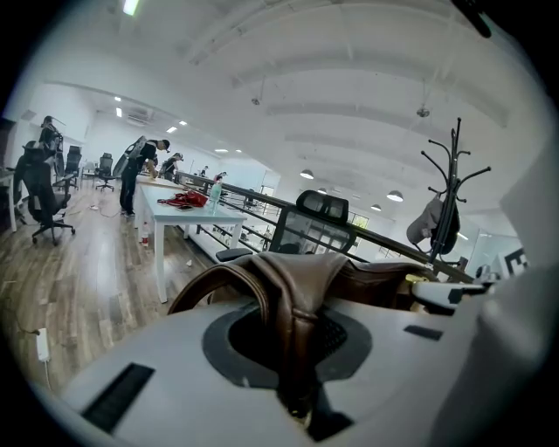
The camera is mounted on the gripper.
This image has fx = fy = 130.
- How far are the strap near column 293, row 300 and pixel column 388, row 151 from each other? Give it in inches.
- 178.6 in
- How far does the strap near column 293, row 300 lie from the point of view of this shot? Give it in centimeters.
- 7.9 cm
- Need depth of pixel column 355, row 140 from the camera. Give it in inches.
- 124.2 in
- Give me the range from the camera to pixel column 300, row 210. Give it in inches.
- 35.5 in
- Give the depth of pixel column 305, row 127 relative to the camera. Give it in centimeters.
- 338.6 cm
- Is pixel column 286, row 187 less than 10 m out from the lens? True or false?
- true
